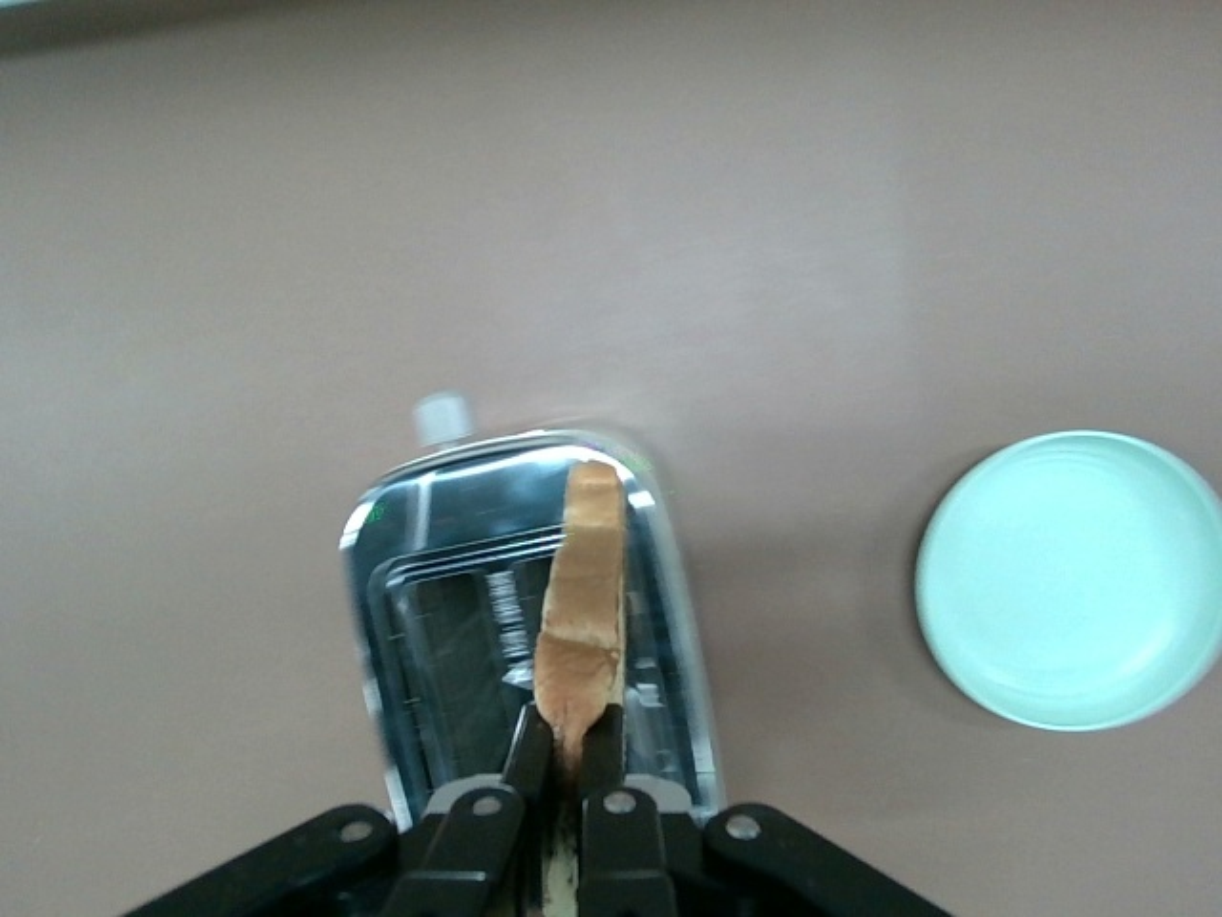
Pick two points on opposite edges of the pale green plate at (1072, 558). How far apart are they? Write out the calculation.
Physical size ≈ 19.7 cm
Opposite edges: (1069, 432), (1069, 728)
Size in the image = 728 − 432 = 296 px
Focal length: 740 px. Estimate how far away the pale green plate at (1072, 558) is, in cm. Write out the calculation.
Distance from the camera = focal length × physical size / size in the image = 740 × 19.7 / 296 = 49.2 cm
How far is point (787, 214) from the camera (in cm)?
49.1
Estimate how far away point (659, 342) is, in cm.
50.4
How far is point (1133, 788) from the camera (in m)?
0.505
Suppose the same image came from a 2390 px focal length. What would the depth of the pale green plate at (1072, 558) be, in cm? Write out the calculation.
Distance from the camera = focal length × physical size / size in the image = 2390 × 19.7 / 296 = 159.1 cm
